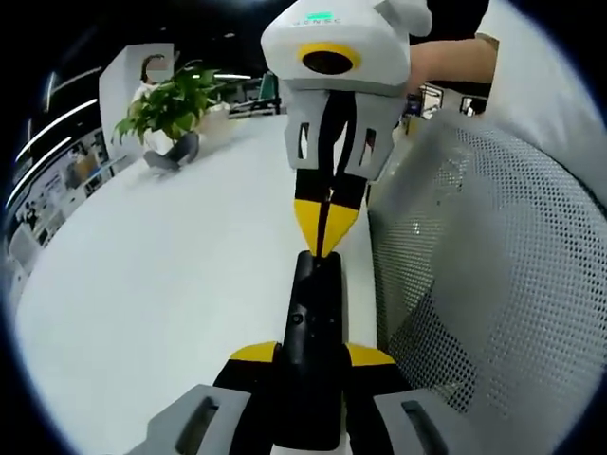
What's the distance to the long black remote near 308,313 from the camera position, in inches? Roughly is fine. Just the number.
5
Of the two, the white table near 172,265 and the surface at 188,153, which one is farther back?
surface at 188,153
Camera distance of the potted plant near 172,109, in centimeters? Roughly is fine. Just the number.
34
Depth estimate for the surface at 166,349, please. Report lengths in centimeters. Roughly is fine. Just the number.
11
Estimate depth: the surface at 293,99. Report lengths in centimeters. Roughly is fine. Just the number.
10
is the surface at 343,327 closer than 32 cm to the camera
yes
